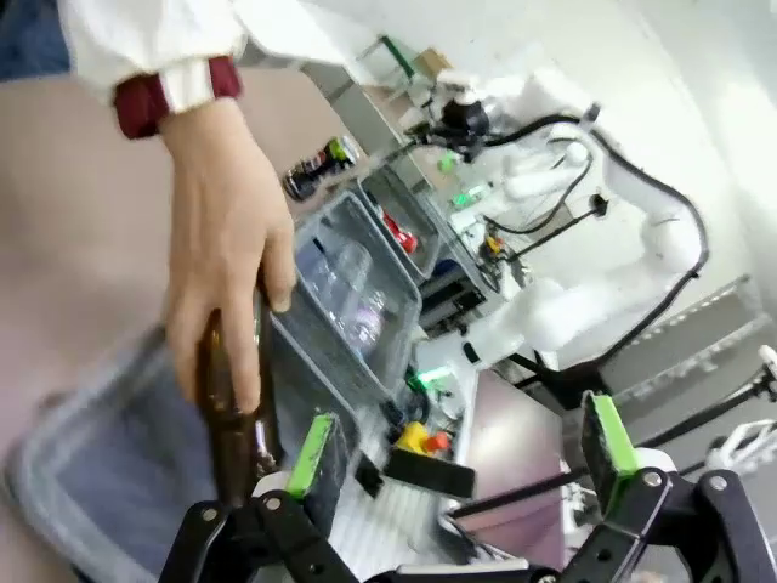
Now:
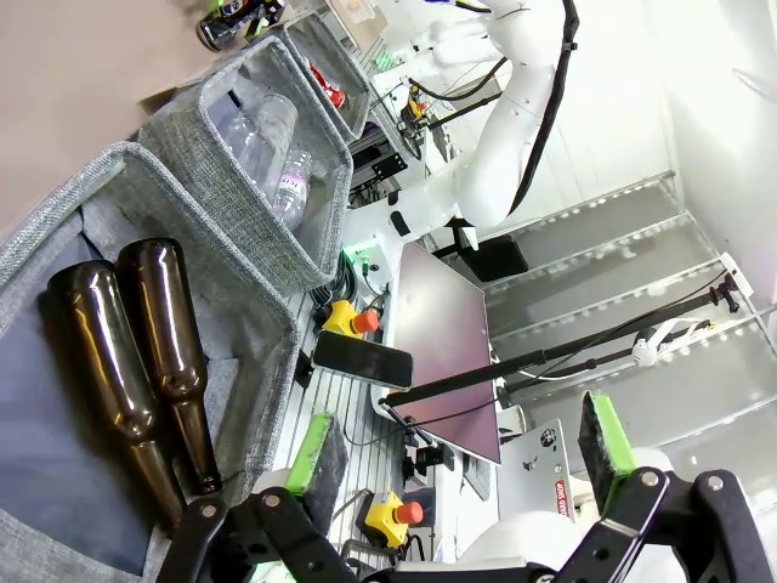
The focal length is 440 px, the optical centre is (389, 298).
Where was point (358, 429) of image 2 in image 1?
[424, 541]
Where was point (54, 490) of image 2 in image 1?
[149, 526]
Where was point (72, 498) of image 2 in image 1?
[162, 536]
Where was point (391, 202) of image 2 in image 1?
[463, 333]
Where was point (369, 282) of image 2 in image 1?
[443, 407]
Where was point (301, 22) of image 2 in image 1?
[376, 173]
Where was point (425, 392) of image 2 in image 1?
[490, 507]
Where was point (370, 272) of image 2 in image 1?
[444, 398]
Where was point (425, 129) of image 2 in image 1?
[503, 263]
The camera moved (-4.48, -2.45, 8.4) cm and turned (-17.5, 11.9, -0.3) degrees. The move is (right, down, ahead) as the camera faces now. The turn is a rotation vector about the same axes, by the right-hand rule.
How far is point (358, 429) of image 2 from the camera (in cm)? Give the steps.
Same point in image 1: (424, 541)
Lens distortion: too large to triangulate
Depth ~ 80.4 cm
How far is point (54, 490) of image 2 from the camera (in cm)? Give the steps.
Same point in image 1: (149, 526)
Lens distortion: too large to triangulate
Depth ~ 20.0 cm
